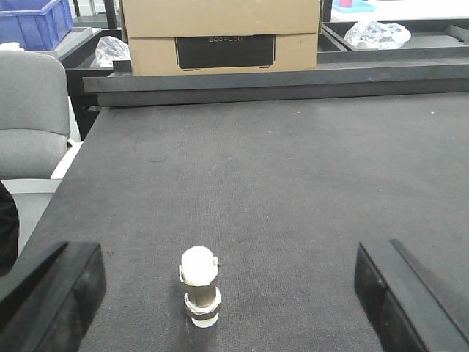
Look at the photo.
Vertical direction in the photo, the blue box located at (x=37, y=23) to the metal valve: down.
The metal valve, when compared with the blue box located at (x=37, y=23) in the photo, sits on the right.
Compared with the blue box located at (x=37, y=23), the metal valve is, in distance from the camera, closer.
